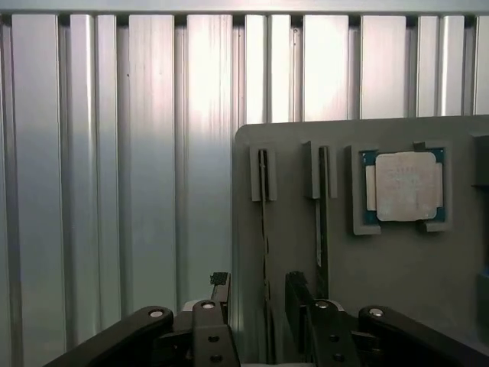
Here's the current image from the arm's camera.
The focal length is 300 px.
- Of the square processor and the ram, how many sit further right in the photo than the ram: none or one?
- one
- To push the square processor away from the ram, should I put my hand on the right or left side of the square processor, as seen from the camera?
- left
